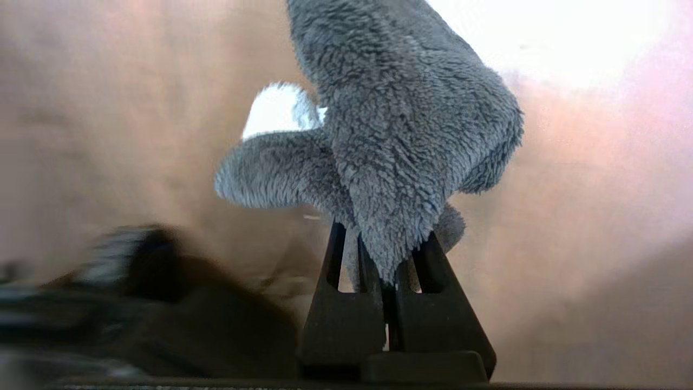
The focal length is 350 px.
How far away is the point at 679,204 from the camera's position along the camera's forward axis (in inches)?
18.40

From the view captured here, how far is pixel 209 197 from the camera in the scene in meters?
0.487

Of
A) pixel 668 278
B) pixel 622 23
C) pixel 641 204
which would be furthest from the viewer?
pixel 668 278

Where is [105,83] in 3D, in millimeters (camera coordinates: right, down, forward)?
(-290, -133, 425)

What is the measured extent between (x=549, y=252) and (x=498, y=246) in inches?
3.05

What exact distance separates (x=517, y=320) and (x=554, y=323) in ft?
0.209

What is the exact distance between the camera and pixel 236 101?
43.0 centimetres

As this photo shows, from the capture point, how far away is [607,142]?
0.433 m

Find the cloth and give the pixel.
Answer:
(400, 151)

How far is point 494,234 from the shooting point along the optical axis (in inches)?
19.45

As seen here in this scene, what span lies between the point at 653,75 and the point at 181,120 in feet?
1.884

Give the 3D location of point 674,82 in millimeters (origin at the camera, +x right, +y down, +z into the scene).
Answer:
(391, -128, 401)

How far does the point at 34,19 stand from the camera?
1.281 ft

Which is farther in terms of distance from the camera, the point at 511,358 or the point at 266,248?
the point at 511,358

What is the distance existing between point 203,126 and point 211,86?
0.053 m

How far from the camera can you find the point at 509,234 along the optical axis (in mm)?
493

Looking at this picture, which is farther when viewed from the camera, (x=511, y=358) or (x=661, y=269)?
(x=511, y=358)

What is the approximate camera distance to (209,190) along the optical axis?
0.483 meters
